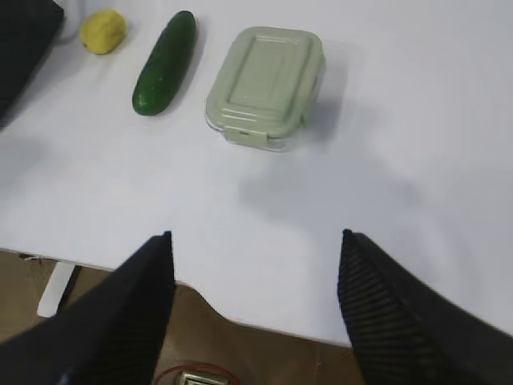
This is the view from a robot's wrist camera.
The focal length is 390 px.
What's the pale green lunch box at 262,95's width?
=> 106 mm
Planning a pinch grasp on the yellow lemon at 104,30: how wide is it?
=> 62 mm
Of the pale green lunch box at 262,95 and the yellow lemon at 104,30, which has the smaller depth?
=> the pale green lunch box
